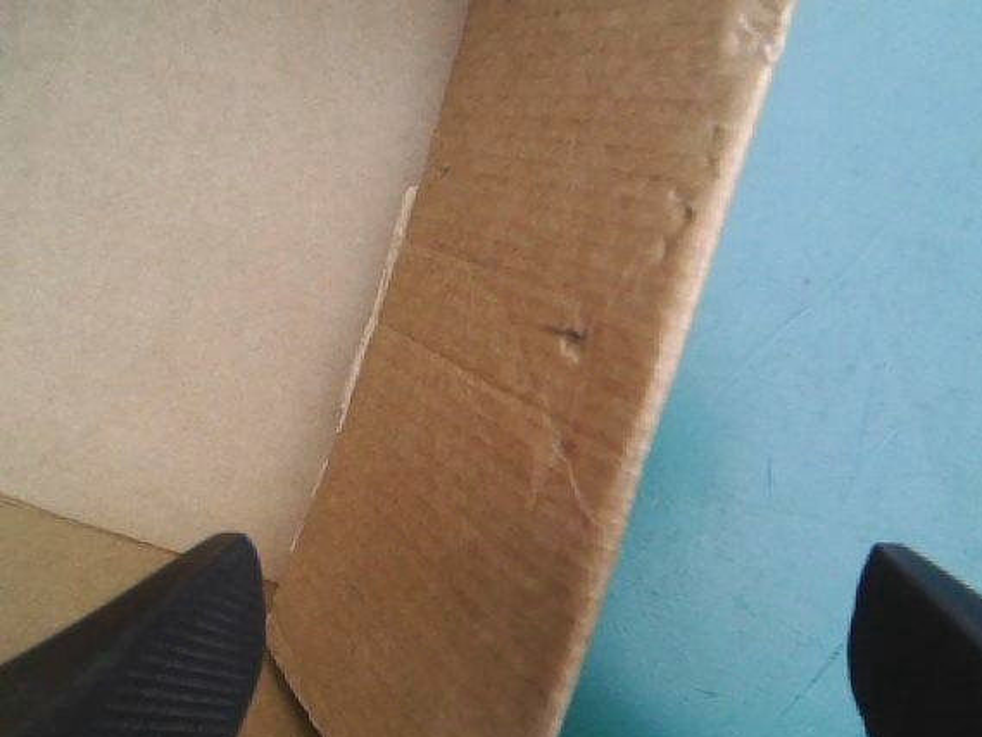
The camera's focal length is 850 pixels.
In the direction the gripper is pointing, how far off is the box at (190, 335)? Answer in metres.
0.121 metres.
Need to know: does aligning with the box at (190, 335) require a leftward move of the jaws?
Yep.
